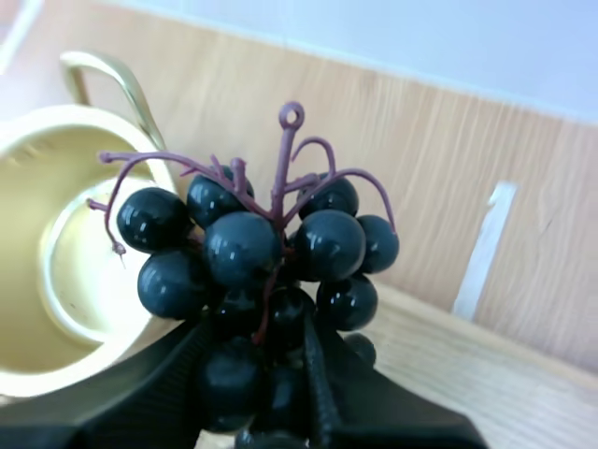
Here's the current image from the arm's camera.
<question>Find the depth of pixel (45, 339).
[A] 10 inches
[B] 5 inches
[C] 35 inches
[D] 18 inches</question>
<answer>A</answer>
<question>Measure pixel (45, 339) to pixel (357, 132), straight line.
[A] 18 inches
[B] 10 inches</question>
<answer>B</answer>
<question>What is the true 3D distance from pixel (116, 51) to pixel (397, 208)?
[A] 7 inches
[B] 11 inches
[C] 5 inches
[D] 3 inches</question>
<answer>B</answer>
<question>What's the depth to pixel (116, 51)?
[A] 22 inches
[B] 7 inches
[C] 13 inches</question>
<answer>C</answer>
<question>quick check: pixel (264, 27) or pixel (397, 208) closer to cam?
[A] pixel (264, 27)
[B] pixel (397, 208)</question>
<answer>B</answer>
<question>Pixel (264, 27) and pixel (405, 337): distance?
[A] 5 inches
[B] 2 inches
[C] 10 inches
[D] 1 inch</question>
<answer>C</answer>
<question>is pixel (405, 337) behind pixel (357, 132) depth-wise
[A] No
[B] Yes</question>
<answer>A</answer>
<question>Depth estimate for pixel (572, 249), please.
[A] 5 inches
[B] 3 inches
[C] 9 inches</question>
<answer>C</answer>
